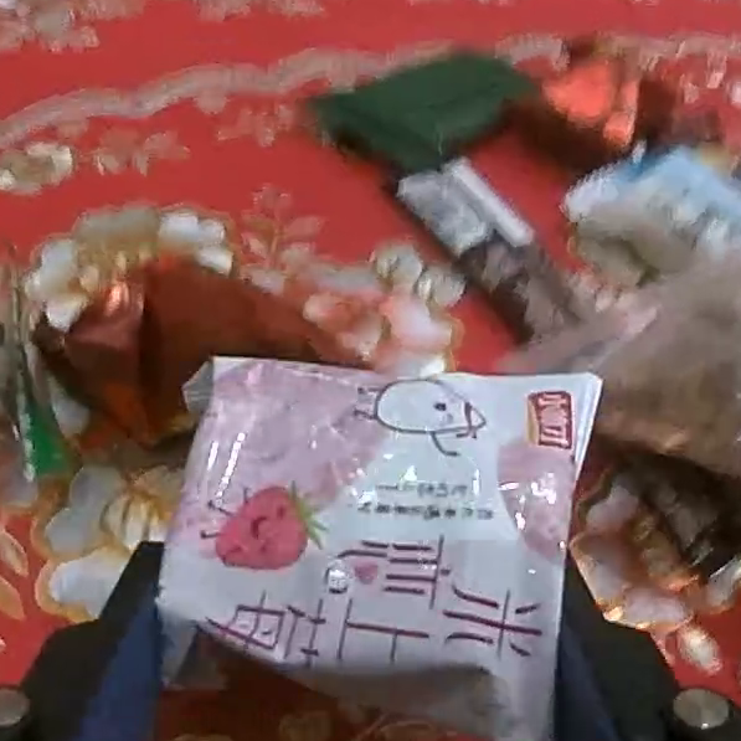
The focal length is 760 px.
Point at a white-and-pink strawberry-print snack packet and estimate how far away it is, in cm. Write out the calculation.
Pixel: (368, 535)
Endpoints: (177, 511), (563, 564)
Span in pixels = sqrt((563 - 177)**2 + (564 - 511)**2) = 390 px
Physical span ~ 5.6 cm
Distance = focal length * physical span / span in pixels = 760 * 5.6 / 390 = 10.9 cm
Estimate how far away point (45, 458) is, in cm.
14.6
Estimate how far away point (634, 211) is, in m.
0.203
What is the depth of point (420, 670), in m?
0.093
